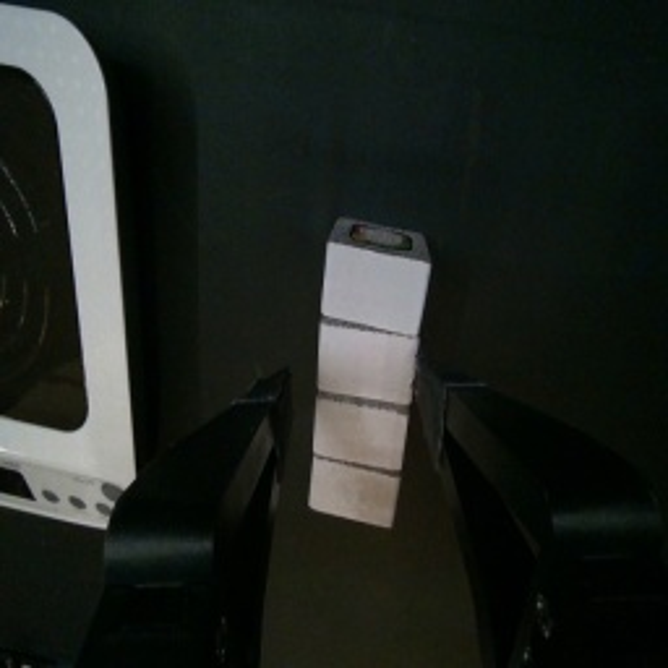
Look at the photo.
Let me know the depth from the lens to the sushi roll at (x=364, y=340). Looks like 0.145 m.
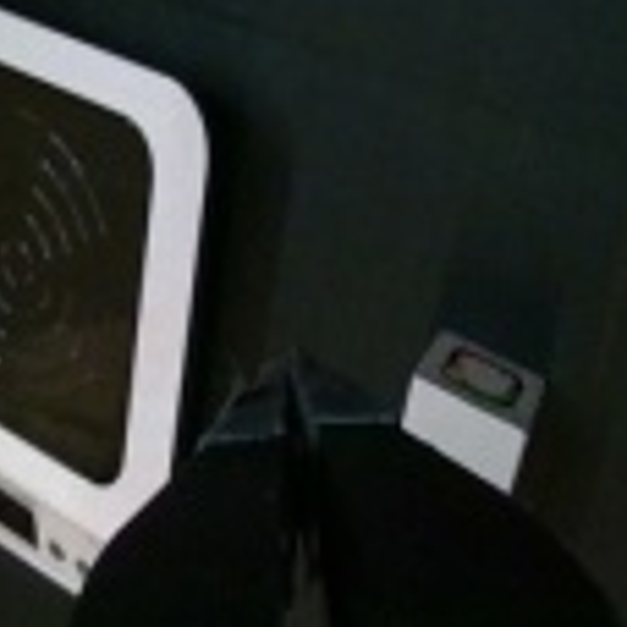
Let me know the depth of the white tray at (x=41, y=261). Looks like 0.320 m.
